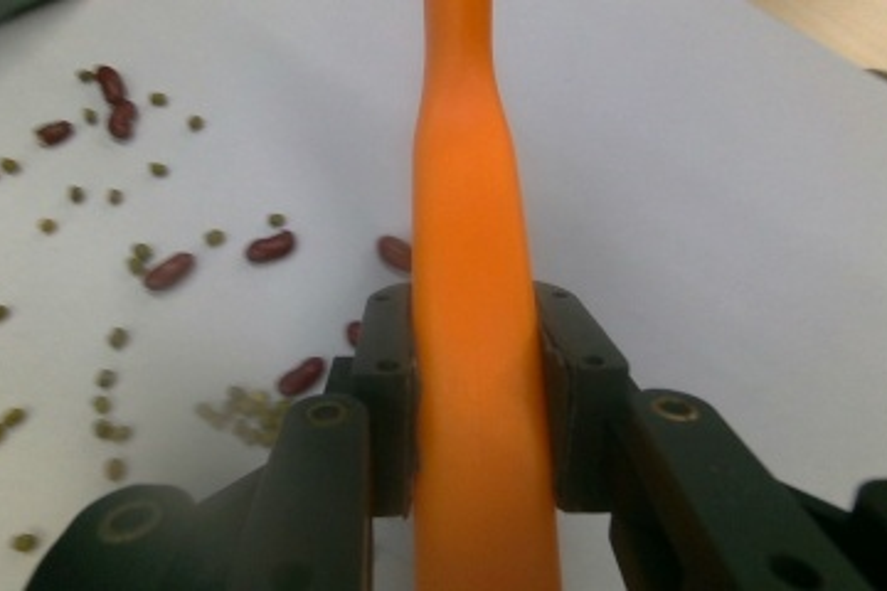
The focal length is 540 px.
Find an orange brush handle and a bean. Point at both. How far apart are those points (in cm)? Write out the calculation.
Orange brush handle: pixel (486, 525), depth ~ 7.4 cm
Bean: pixel (163, 277), depth ~ 16.0 cm
Gap across the image ~ 9.4 cm
Depth gap = 16.0 - 7.4 = 8.6 cm
Straight-line distance = sqrt(gap across the image**2 + depth gap**2) = sqrt(9.4**2 + 8.6**2) = 12.7 cm
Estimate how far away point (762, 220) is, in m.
0.190
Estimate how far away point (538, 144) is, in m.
0.195
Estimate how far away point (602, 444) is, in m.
0.075
